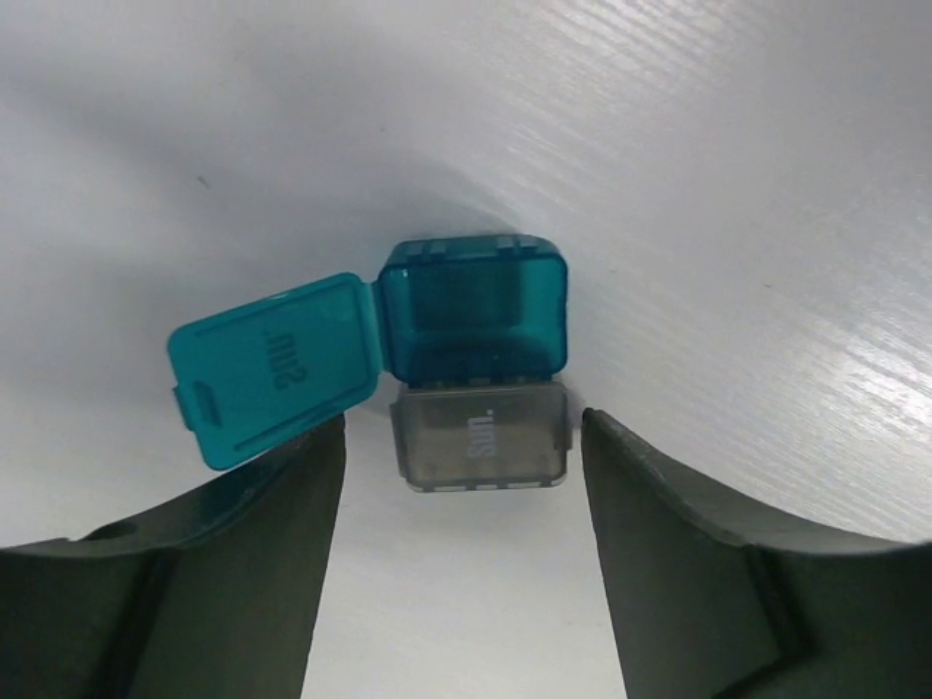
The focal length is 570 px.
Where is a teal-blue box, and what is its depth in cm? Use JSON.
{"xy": [474, 305], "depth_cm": 11.3}
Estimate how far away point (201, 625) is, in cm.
7.0
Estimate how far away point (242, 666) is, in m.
0.082
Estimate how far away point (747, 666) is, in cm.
6.5
